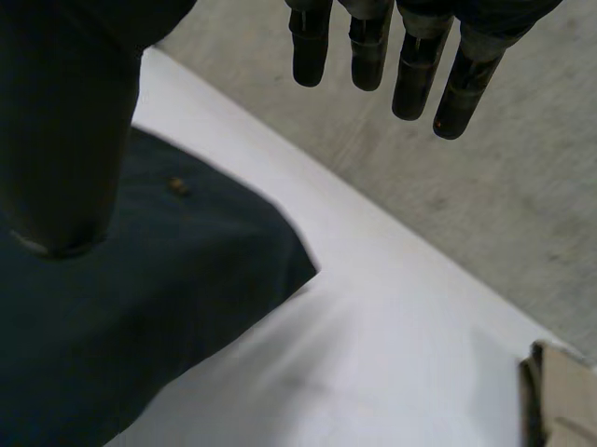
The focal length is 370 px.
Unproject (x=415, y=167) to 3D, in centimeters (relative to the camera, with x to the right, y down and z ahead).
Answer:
(22.5, -10.0, 68.5)

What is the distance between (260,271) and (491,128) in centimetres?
53.6

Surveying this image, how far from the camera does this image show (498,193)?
2.058 feet

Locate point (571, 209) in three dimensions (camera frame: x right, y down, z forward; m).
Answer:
(0.442, -0.017, 0.583)

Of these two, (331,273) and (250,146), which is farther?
(250,146)

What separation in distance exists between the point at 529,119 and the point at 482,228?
19.3cm

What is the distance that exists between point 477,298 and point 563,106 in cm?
32.8

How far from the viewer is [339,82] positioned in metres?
0.73

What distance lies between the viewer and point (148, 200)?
248mm

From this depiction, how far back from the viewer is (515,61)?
1.920 ft

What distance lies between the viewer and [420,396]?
0.30m

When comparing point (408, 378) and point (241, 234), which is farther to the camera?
point (408, 378)

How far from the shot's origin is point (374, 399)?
0.27 metres

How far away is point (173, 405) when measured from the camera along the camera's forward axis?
0.636 feet

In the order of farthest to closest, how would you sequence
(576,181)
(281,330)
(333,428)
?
(576,181) > (281,330) > (333,428)

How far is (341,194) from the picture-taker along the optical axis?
0.67 meters

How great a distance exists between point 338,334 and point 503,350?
273 millimetres

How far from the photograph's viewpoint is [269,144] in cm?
69.9

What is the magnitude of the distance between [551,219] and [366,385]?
1.643ft

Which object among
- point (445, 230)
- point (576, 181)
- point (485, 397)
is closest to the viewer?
point (485, 397)

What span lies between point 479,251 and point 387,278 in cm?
29.4

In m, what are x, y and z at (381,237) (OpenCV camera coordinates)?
(0.133, 0.027, 0.573)

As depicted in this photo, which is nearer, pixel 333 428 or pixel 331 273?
pixel 333 428
